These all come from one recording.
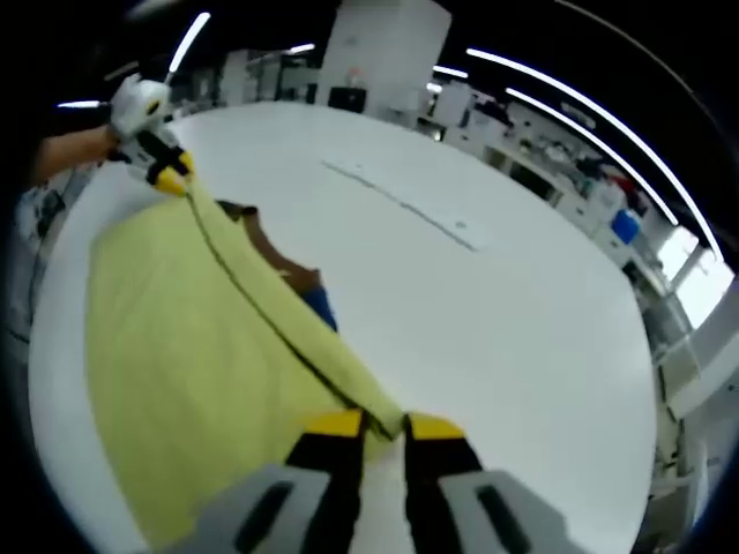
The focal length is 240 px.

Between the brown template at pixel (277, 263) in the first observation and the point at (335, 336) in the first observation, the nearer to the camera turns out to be the point at (335, 336) in the first observation.
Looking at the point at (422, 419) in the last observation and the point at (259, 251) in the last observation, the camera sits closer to the point at (422, 419) in the last observation.
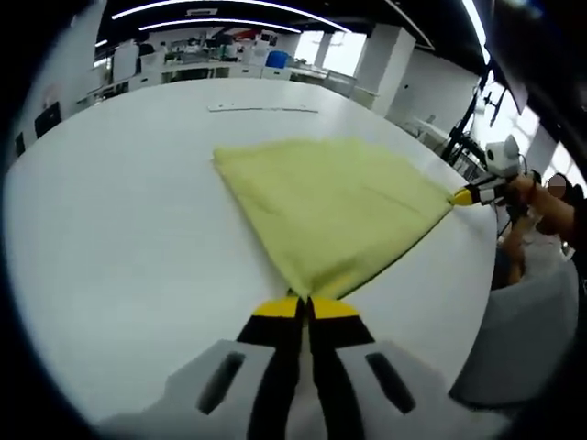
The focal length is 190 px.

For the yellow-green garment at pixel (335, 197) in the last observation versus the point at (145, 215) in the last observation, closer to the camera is the point at (145, 215) in the last observation.
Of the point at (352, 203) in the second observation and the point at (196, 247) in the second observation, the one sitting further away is the point at (352, 203) in the second observation.
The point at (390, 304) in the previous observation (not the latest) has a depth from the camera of 0.185 m.
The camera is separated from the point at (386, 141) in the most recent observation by 0.459 m.
